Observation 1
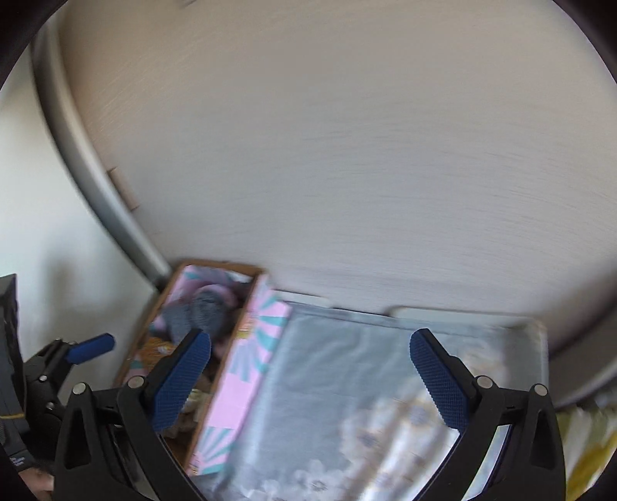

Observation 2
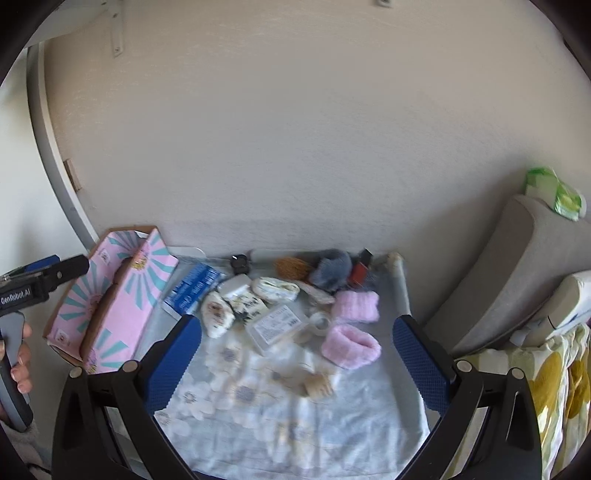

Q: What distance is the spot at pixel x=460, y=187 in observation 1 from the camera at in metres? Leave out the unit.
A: 0.18
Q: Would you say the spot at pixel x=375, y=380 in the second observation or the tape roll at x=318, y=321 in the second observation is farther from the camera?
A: tape roll at x=318, y=321 in the second observation
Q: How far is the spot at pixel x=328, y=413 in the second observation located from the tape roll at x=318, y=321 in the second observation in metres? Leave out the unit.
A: 0.15
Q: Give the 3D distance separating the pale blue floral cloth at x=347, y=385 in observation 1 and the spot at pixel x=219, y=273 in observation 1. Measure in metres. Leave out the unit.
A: 0.28
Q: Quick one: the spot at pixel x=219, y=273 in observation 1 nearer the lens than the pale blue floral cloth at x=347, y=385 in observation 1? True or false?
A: false
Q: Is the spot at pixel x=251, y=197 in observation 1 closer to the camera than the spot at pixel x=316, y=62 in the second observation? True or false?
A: false
